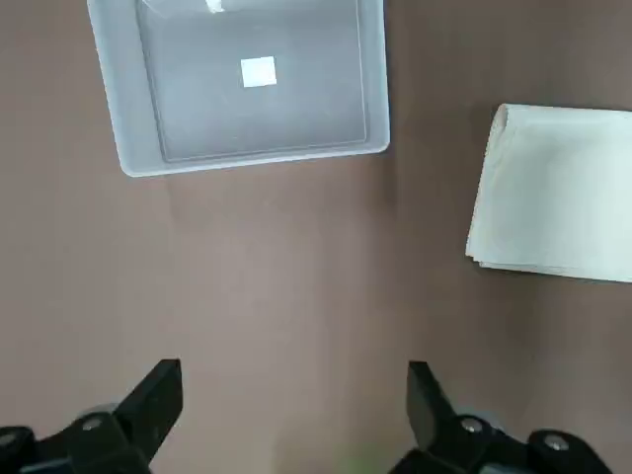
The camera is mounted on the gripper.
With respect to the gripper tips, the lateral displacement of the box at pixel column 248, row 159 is 9 cm left.
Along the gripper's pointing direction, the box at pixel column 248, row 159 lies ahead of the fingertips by 34 cm.
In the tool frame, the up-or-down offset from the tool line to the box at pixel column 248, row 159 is 11 cm up.
